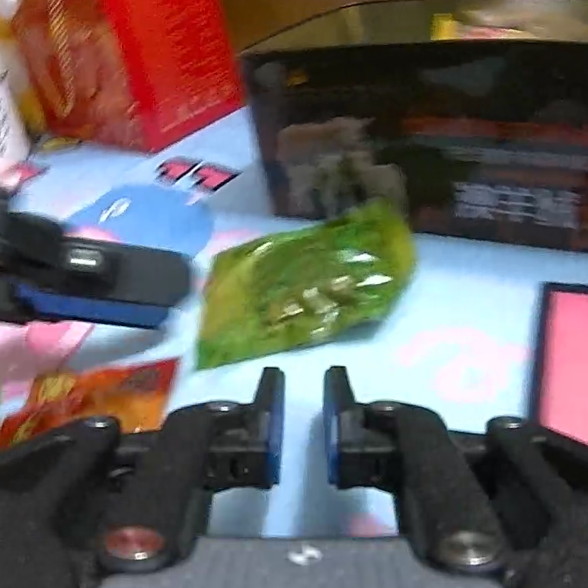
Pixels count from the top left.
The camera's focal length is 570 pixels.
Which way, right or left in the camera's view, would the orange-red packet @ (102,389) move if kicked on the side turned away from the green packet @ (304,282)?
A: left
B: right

B

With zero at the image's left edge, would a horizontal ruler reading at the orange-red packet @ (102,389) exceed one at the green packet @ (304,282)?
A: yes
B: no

B

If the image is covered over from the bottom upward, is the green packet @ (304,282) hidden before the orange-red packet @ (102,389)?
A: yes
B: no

B

